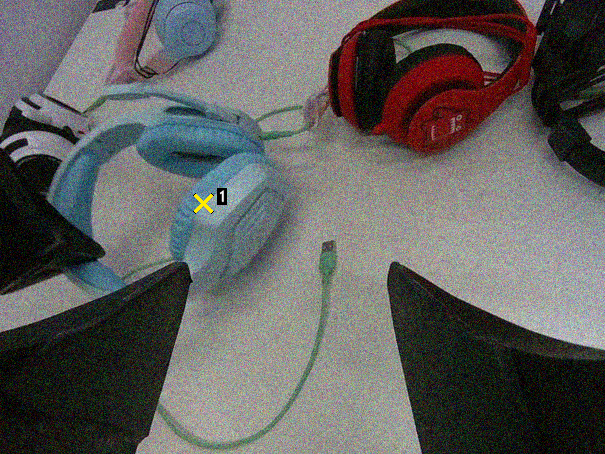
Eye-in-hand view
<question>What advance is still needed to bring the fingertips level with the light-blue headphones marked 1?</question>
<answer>10.5 centimeters</answer>
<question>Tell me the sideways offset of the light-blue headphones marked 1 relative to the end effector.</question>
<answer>6.7 centimeters to the left</answer>
